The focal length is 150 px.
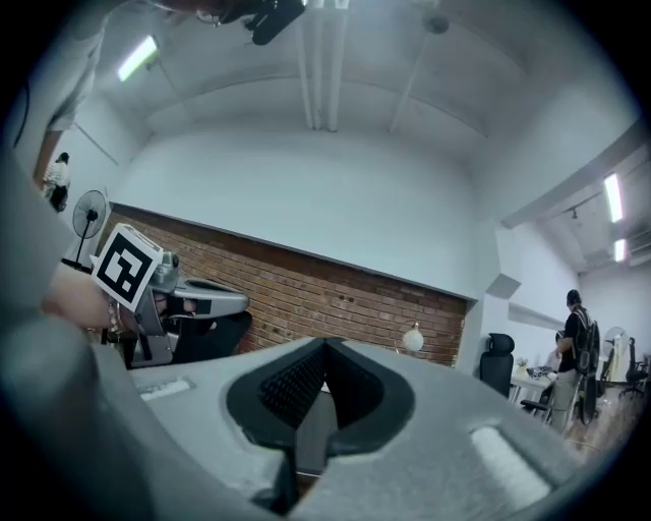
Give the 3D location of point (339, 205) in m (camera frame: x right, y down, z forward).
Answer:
(0.097, -0.422, 1.147)

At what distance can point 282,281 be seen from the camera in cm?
112.3

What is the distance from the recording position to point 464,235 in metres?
1.133

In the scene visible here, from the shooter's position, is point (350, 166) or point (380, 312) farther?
point (350, 166)

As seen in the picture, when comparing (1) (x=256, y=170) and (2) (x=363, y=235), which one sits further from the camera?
(1) (x=256, y=170)

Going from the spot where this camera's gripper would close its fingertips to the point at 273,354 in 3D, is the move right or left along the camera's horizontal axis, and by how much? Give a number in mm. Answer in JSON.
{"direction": "left", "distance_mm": 24}

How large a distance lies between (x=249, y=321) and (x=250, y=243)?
2.008ft

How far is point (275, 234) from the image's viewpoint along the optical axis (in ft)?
3.501

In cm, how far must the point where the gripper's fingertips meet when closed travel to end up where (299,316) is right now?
103.6

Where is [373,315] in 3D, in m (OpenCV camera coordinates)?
(0.351, 0.421, 1.076)

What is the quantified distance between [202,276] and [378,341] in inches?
59.98

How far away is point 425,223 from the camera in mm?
1141

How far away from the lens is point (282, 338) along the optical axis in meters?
1.011

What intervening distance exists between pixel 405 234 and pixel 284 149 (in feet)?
4.551

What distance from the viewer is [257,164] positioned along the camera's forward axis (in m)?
1.245

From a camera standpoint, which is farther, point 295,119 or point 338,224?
point 295,119

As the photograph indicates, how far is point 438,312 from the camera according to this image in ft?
3.561

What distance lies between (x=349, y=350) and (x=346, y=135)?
192.4cm

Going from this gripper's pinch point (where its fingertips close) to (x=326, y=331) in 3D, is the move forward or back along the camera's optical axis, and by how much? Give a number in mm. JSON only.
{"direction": "forward", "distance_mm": 931}

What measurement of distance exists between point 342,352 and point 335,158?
1.569 metres

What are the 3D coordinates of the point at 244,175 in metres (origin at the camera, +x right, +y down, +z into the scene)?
(-0.752, -0.770, 1.207)

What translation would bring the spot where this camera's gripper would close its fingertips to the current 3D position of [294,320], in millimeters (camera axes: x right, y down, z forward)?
(-225, 385, 945)

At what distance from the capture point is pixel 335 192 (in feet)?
3.861

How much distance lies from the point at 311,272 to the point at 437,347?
1224 mm

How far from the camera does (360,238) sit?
42.51 inches

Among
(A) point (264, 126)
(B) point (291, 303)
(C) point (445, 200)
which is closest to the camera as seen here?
(B) point (291, 303)

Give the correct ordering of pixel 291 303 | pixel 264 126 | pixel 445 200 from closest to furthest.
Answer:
pixel 291 303, pixel 445 200, pixel 264 126
